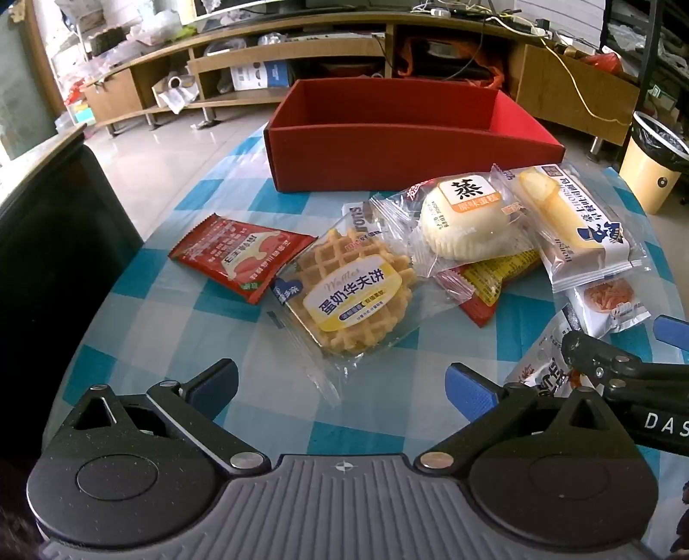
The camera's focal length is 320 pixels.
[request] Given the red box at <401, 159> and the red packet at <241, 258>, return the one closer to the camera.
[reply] the red packet
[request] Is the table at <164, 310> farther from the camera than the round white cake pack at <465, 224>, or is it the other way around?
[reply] the table
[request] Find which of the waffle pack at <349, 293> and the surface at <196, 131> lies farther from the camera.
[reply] the surface at <196, 131>
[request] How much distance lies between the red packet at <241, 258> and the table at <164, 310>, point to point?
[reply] 82 mm
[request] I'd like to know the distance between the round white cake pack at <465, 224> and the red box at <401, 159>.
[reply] 117 mm
